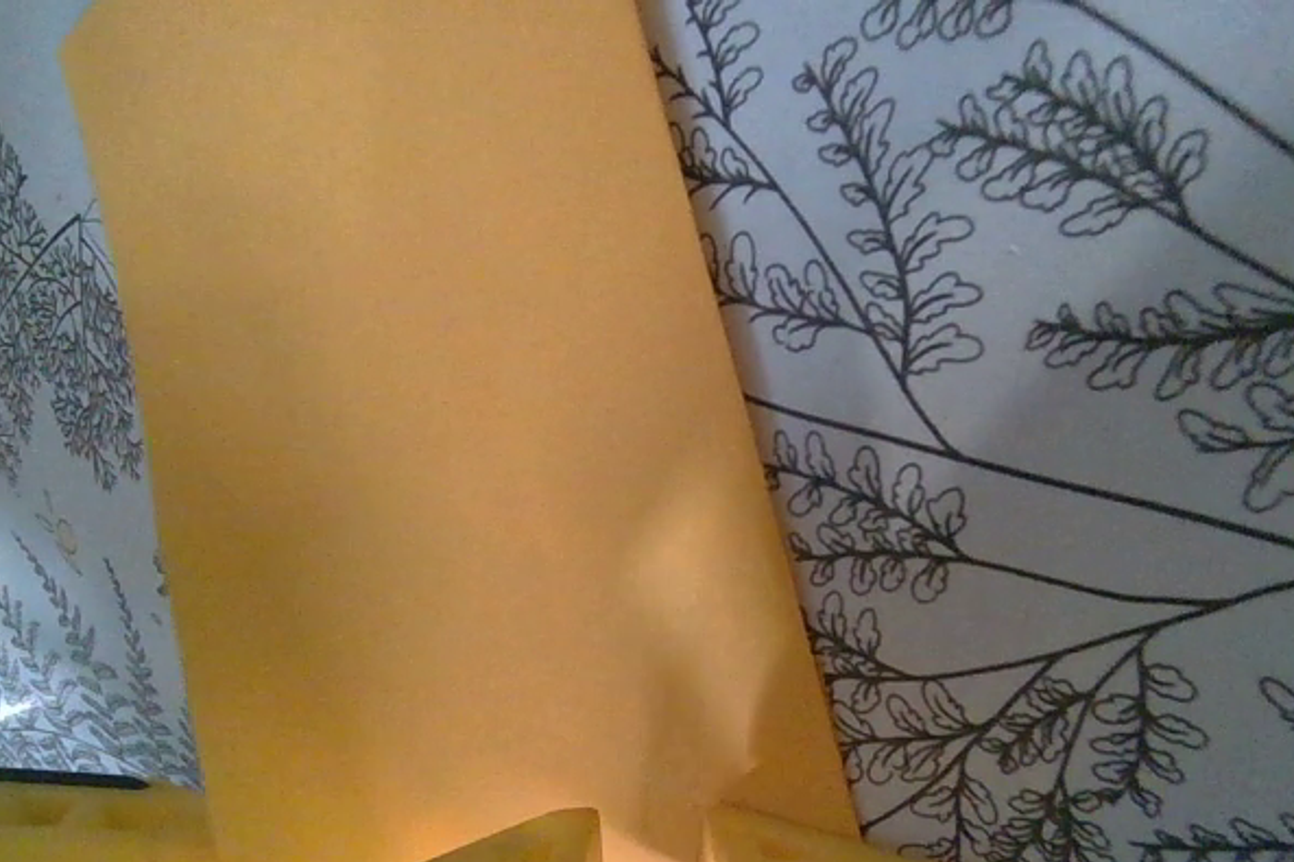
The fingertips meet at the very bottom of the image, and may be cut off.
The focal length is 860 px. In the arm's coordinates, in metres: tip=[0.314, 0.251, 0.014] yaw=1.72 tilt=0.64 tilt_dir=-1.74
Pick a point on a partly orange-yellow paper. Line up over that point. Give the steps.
Partly orange-yellow paper: pixel (483, 588)
Going straight down, the gripper lands at: (664, 843)
Gap right in the picture ≈ -0.025 m
Gap up in the picture ≈ 0.025 m
Picture right, in the arm's axes = (cos(yaw), sin(yaw)) = (cos(1.72), sin(1.72)) = (-0.149, 0.989)
Picture up, in the arm's axes = (-sin(yaw), cos(yaw)) = (-0.989, -0.149)
Move = gap right × picture right + gap up × picture up = -0.025 × (-0.149, 0.989) + 0.025 × (-0.989, -0.149) = (-0.021, -0.028) m
Target = tip + move = (0.314, 0.251) + (-0.021, -0.028) = (0.293, 0.223) m
Length of the move = √((-0.021)² + (-0.028)²) = 0.035 m
Lined up to begin with (within 0.02 m)? 0.035 ≥ 0.02, so no
